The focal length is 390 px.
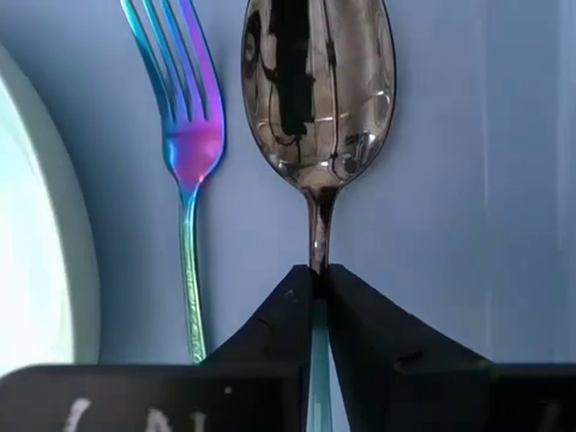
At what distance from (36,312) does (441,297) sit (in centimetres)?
17.3

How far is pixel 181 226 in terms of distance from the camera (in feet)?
0.465

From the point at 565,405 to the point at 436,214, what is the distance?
0.084 m

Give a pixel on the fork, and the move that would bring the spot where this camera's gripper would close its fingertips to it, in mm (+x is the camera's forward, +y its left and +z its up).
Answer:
(186, 143), offset (27, 44, 46)

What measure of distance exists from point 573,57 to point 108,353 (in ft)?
0.634

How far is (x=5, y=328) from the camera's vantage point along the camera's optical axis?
7.23 inches

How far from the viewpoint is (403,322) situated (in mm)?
71

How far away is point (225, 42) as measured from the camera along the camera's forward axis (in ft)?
0.438

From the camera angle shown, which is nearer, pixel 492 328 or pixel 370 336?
pixel 370 336

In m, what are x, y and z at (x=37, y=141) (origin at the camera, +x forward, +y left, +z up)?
(0.127, 0.083, 0.025)

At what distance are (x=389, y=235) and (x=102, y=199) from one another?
11.4 cm

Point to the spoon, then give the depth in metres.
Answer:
(317, 108), 0.102 metres

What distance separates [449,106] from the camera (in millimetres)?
111

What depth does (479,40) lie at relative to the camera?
0.108 m

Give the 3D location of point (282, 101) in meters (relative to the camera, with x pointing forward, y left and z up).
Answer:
(0.104, 0.002, 0.030)

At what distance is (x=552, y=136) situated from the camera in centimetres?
10.5

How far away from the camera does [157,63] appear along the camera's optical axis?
0.446 ft

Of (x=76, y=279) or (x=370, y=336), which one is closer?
(x=370, y=336)

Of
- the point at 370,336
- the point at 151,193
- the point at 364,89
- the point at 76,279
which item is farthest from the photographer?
the point at 151,193
